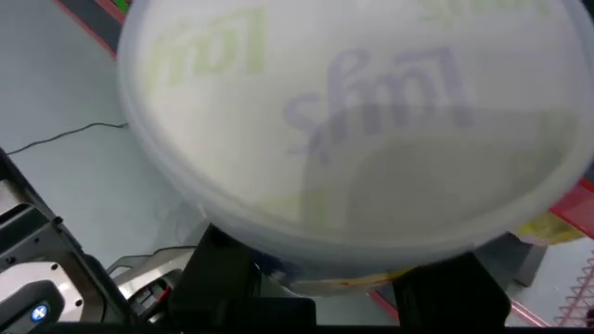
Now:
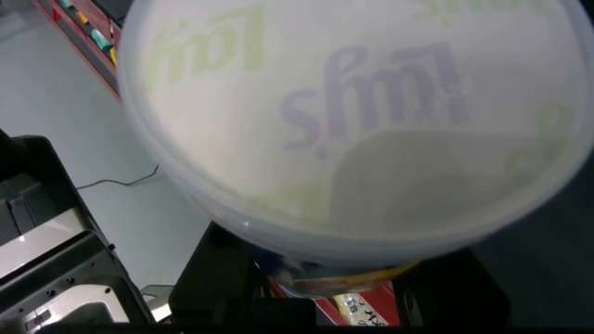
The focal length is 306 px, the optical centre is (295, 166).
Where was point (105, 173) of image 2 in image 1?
[93, 117]
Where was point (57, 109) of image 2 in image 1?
[27, 53]
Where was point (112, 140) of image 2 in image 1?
[96, 83]
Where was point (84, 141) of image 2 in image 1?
[65, 85]
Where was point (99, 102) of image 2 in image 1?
[75, 44]
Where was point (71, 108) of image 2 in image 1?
[44, 50]
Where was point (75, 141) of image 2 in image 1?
[55, 85]
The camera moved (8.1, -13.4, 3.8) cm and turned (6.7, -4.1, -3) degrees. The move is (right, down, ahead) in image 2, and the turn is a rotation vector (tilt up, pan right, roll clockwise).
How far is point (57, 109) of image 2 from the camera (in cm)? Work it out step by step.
Same point in image 1: (27, 53)
Lens distortion: small
With the camera's turn undone = (27, 53) rotated by (-6.7, 4.1, 3) degrees = (77, 85)
Shift in y = 85 - 109 = -24 px
Pixels from centre = 85 - 166 = -81 px
Depth = (focal length · move down - pixels from centre · move ahead) / shift = (306 · (-13.4) - (-81) · 3.8) / (-24) = (-4100.4 - (-307.8)) / (-24) = -3792.6 / (-24) = 158.0 cm
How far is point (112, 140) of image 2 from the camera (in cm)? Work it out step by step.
Same point in image 1: (96, 83)
Lens distortion: small
With the camera's turn undone = (96, 83) rotated by (-6.7, 4.1, 3) degrees = (134, 114)
Shift in y = 114 - 140 = -26 px
Pixels from centre = 114 - 166 = -52 px
Depth = (focal length · move down - pixels from centre · move ahead) / shift = (306 · (-13.4) - (-52) · 3.8) / (-26) = (-4100.4 - (-197.6)) / (-26) = -3902.8 / (-26) = 150.1 cm
